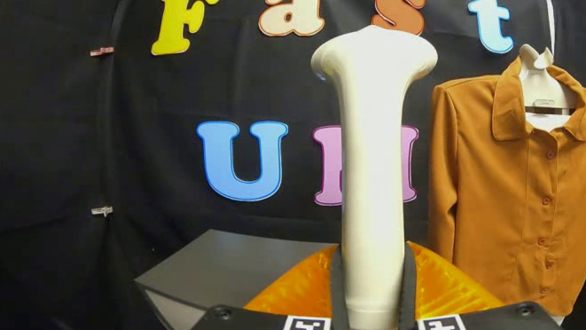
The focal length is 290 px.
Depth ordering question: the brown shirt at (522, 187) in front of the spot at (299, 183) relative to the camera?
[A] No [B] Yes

[B]

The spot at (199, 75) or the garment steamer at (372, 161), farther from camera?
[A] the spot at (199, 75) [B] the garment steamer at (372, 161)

[A]

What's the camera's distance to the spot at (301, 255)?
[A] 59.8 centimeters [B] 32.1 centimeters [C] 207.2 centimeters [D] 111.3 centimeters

[A]

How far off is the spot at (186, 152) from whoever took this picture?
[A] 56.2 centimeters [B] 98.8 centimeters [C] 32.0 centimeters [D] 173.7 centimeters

[B]

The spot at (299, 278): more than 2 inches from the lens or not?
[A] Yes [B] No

[A]

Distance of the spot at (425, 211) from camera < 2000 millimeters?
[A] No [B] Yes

[B]

